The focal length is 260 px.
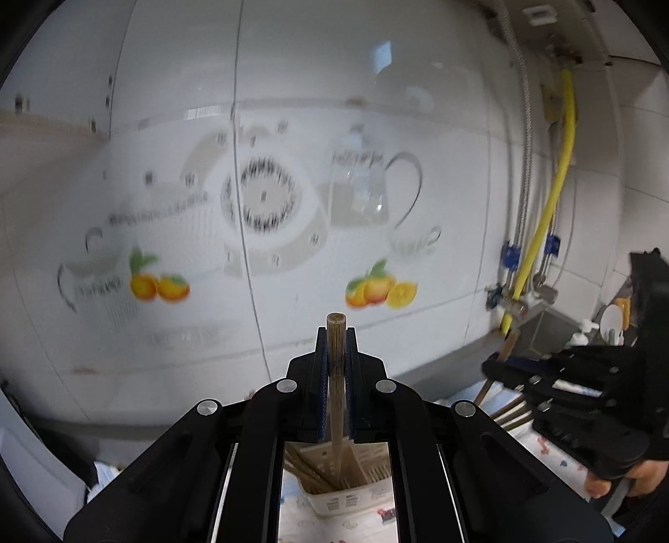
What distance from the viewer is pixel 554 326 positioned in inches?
17.97

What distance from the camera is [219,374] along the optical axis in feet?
0.852

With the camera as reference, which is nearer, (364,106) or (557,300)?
(364,106)

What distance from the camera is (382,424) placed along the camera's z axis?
6.9 cm

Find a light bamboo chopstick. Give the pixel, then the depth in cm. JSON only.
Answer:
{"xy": [336, 368], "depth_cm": 11.3}

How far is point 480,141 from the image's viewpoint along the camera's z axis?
28.4 centimetres

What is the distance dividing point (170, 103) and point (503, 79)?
0.461 meters

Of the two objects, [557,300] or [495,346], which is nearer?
[495,346]

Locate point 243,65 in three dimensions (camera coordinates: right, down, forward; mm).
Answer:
(-84, -183, 165)

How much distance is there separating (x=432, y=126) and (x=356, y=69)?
4.32 inches

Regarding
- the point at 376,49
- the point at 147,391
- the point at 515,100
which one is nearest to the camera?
the point at 376,49

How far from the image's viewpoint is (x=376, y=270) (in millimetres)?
288

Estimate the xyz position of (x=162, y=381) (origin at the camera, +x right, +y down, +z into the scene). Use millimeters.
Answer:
(-209, 133, 234)

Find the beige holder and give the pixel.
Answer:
[334, 497]

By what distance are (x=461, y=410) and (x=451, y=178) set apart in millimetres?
290

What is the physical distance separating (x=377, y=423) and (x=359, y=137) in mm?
240

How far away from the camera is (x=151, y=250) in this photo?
0.192 m

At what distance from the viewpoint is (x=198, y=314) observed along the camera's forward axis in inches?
9.02

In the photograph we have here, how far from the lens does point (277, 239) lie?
0.236 m
